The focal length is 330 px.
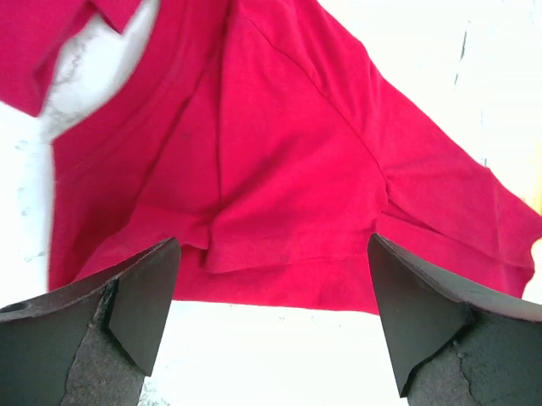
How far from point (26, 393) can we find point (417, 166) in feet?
1.14

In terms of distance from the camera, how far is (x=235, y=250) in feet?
0.73

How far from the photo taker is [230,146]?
22.4 centimetres

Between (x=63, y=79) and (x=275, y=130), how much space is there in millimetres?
132

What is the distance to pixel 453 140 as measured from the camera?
40.1cm

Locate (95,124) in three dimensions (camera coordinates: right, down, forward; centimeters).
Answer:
(-9.9, -4.4, 18.0)

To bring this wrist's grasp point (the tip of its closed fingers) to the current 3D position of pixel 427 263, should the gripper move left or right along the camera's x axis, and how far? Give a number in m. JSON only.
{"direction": "right", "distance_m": 0.052}

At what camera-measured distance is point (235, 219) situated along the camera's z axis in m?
0.23

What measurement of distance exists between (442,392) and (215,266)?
15.4 cm

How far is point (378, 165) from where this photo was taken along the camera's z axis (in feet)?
0.97

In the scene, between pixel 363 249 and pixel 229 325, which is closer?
pixel 229 325

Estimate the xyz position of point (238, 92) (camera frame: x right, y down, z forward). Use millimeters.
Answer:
(-25, -75, 221)

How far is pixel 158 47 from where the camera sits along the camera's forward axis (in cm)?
19.6

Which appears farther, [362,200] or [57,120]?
[362,200]

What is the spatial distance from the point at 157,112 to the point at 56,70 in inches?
2.11

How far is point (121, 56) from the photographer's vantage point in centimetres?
19.1

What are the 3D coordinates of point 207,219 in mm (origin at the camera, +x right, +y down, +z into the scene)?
(-45, 10, 218)

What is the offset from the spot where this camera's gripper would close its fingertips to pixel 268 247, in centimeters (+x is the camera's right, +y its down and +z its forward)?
(-0.4, 1.2, 8.9)

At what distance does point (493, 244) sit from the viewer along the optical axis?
0.45 metres

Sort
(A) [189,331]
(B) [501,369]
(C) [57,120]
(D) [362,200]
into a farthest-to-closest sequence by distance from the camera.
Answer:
1. (D) [362,200]
2. (A) [189,331]
3. (C) [57,120]
4. (B) [501,369]

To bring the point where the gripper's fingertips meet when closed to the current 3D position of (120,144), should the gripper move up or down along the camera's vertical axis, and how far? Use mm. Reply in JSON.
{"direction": "up", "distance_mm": 53}

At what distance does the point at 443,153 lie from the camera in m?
0.37

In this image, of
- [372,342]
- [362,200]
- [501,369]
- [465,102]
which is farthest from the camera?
[465,102]

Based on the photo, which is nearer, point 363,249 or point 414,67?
point 363,249

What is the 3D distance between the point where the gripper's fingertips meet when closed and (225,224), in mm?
78

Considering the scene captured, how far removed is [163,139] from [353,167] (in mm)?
155

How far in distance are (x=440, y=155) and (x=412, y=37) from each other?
13.0cm
